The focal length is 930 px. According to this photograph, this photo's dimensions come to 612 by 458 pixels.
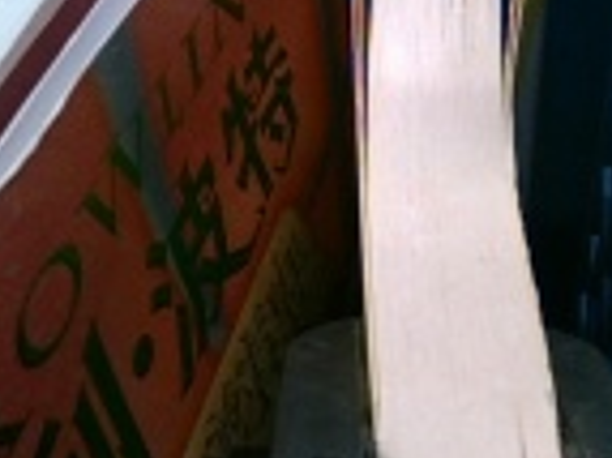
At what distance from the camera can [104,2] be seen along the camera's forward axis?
99 millimetres

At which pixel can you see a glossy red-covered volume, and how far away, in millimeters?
(87, 340), 92 millimeters

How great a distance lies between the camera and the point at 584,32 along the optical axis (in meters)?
0.178

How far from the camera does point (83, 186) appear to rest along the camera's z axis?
91mm

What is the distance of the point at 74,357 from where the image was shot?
0.089 metres

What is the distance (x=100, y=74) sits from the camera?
93 millimetres

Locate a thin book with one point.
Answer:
(455, 254)

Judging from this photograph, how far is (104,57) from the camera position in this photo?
0.308ft
